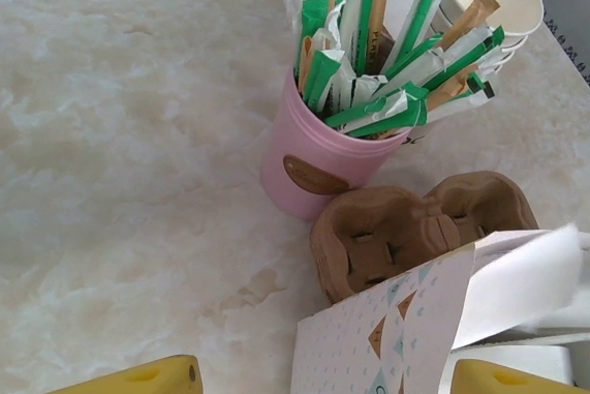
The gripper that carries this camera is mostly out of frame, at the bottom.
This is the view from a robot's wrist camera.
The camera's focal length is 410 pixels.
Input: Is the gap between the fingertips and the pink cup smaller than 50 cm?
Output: Yes.
